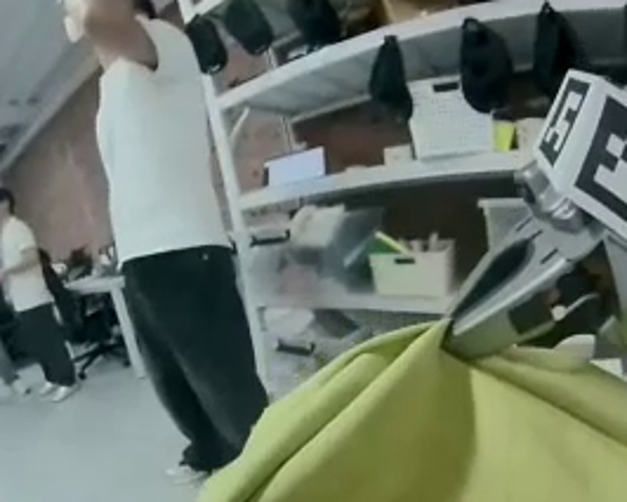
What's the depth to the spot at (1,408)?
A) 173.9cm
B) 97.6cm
A)
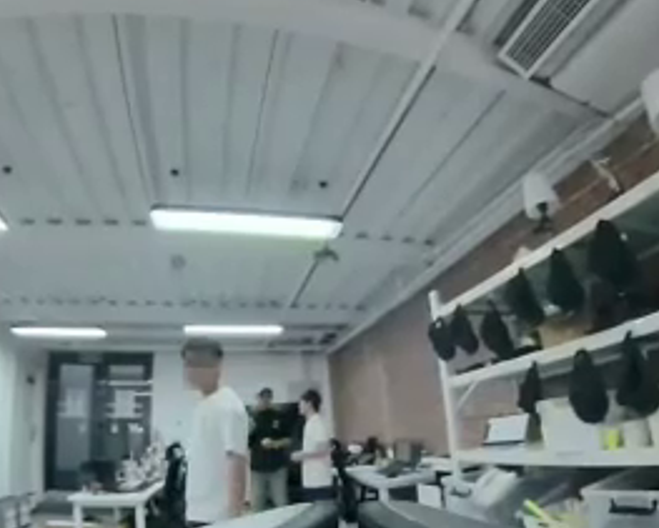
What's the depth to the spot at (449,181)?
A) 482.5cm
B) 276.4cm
B)
